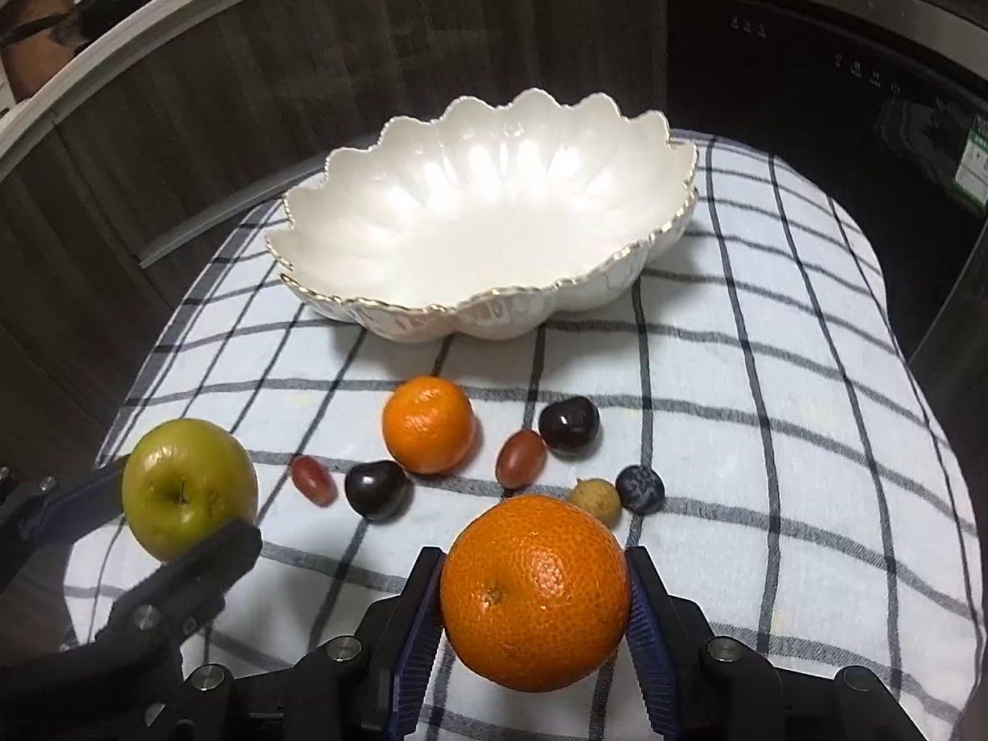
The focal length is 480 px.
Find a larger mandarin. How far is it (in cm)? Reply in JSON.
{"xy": [536, 592], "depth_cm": 9.1}
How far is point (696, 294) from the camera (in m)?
0.27
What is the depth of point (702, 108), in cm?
60.6
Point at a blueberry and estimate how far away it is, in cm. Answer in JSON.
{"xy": [640, 488], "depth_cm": 19.4}
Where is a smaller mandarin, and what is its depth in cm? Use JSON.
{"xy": [428, 424], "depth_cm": 20.4}
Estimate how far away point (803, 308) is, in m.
0.25
